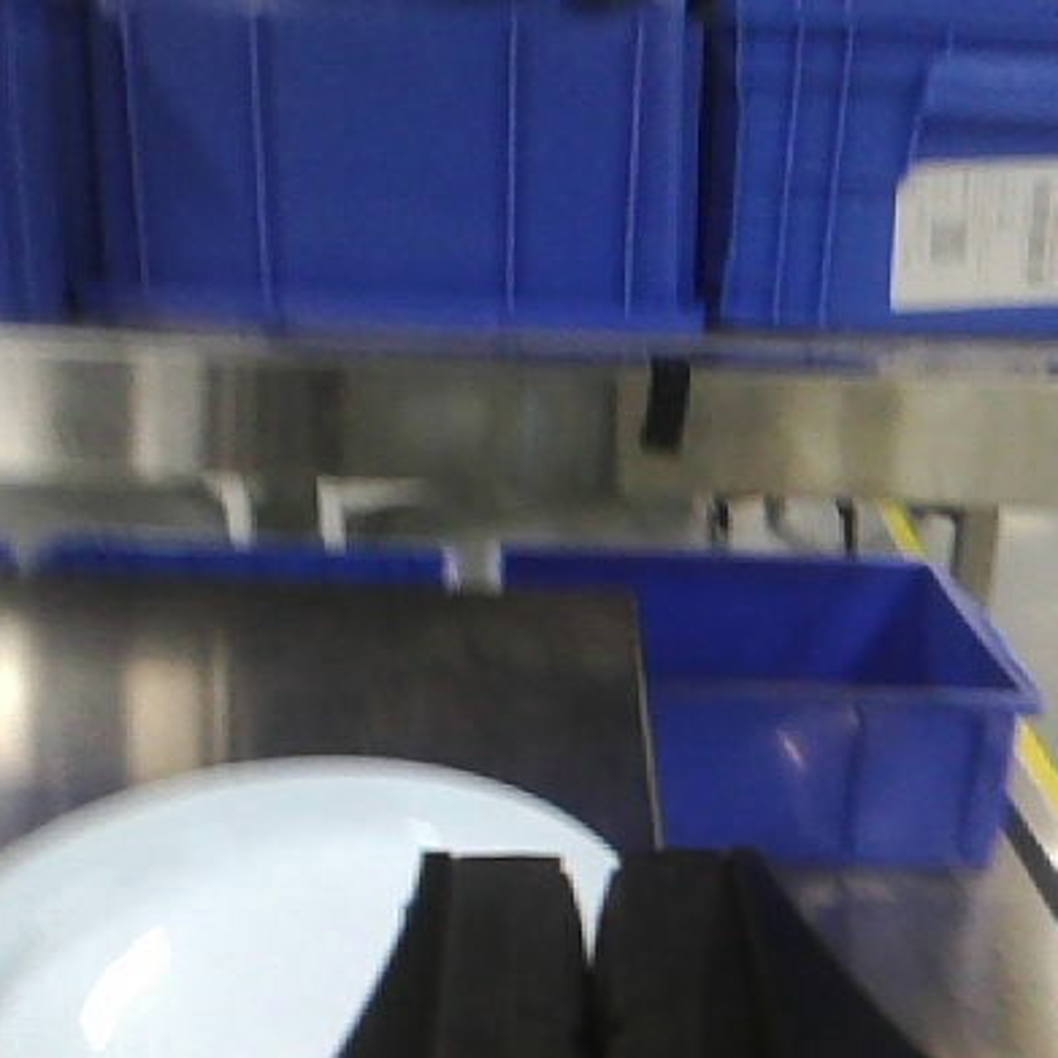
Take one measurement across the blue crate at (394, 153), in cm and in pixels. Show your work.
Physical span ~ 30.2 cm
Endpoints: (100, 150), (693, 157)
Span in pixels = sqrt((693 - 100)**2 + (157 - 150)**2) = 593 px
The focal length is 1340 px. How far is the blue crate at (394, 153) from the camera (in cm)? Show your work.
Distance from the camera = focal length * physical span / span in pixels = 1340 * 30.2 / 593 = 68.2 cm
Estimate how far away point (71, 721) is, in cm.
49.6
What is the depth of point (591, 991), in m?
0.098
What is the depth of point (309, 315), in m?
0.705
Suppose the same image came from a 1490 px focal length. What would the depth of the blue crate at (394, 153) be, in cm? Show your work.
Distance from the camera = focal length * physical span / span in pixels = 1490 * 30.2 / 593 = 75.9 cm
